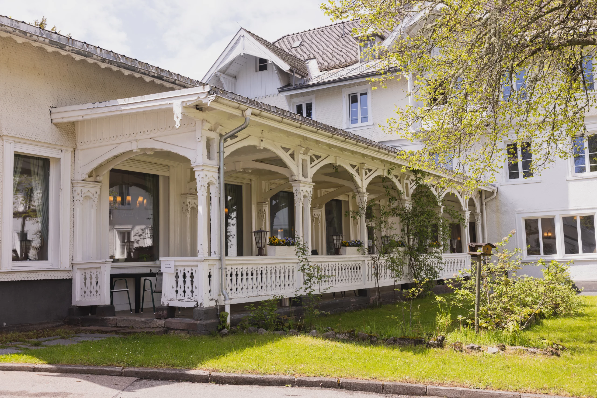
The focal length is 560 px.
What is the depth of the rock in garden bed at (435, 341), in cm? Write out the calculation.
Edges: (427, 341), (444, 341)
Physical span ≈ 22.7 cm
Span in pixels = 444 - 427 = 17 px
Depth = focal length * physical span / span in pixels = 560 * 22.7 / 17 = 747.8 cm
